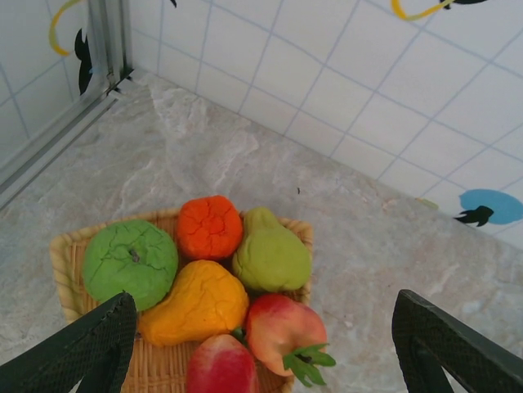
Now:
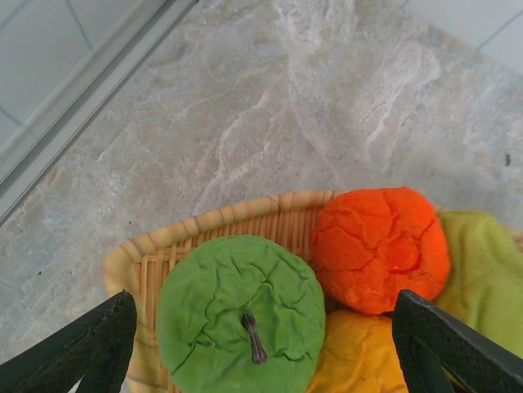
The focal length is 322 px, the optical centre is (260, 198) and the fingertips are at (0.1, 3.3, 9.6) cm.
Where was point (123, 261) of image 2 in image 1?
[62, 243]
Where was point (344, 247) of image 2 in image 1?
[185, 223]
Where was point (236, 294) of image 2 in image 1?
[125, 238]
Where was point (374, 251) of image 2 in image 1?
[200, 224]
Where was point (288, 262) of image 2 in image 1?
[154, 229]
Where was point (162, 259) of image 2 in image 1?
[85, 245]
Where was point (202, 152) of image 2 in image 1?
[110, 195]
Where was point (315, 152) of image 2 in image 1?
[183, 191]
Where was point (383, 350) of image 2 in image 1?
[205, 266]
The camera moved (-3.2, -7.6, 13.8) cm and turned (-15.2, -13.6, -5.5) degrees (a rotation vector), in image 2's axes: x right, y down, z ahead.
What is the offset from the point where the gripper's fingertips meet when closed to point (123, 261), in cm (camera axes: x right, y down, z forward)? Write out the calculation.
Match in image 1: (62, 243)
Lens distortion: small
Without the rotation = (62, 243) rotated by (15.2, 13.6, 5.5) degrees = (156, 143)
Parallax in y = 143 − 261 = -118 px
Pixels from centre = 143 − 198 = -55 px
Depth = (focal length × move down − pixels from centre × move ahead) ÷ parallax = (322 × (-7.6) − (-55) × 13.8) ÷ (-118) = (-2447.2 − (-759)) ÷ (-118) = -1688.2 ÷ (-118) = 14.3 cm
Right of the camera = (x − centre x) × depth ÷ focal length = (123 − 260) × 14.3 ÷ 322 = -6.1 cm
Down from the camera = (y − centre y) × depth ÷ focal length = (261 − 198) × 14.3 ÷ 322 = 2.8 cm
From the fingertips = (right, down, depth) − fingertips = (-6.1, 2.8, 14.3) − (0.1, 3.3, 9.6) = (-6.2, -0.5, 4.7) cm
Would the fingertips close on that exact spot? no
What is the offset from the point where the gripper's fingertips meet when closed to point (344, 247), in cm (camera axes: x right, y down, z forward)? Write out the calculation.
Match in image 1: (185, 223)
Lens distortion: small
Without the rotation = (185, 223) rotated by (15.2, 13.6, 5.5) degrees = (265, 133)
Parallax in y = 133 − 247 = -114 px
Pixels from centre = 133 − 198 = -65 px
Depth = (focal length × move down − pixels from centre × move ahead) ÷ parallax = (322 × (-7.6) − (-65) × 13.8) ÷ (-114) = (-2447.2 − (-897)) ÷ (-114) = -1550.2 ÷ (-114) = 13.6 cm
Right of the camera = (x − centre x) × depth ÷ focal length = (344 − 260) × 13.6 ÷ 322 = 3.5 cm
Down from the camera = (y − centre y) × depth ÷ focal length = (247 − 198) × 13.6 ÷ 322 = 2.1 cm
From the fingertips = (right, down, depth) − fingertips = (3.5, 2.1, 13.6) − (0.1, 3.3, 9.6) = (3.4, -1.2, 4.0) cm
Would the fingertips close on that exact spot? no
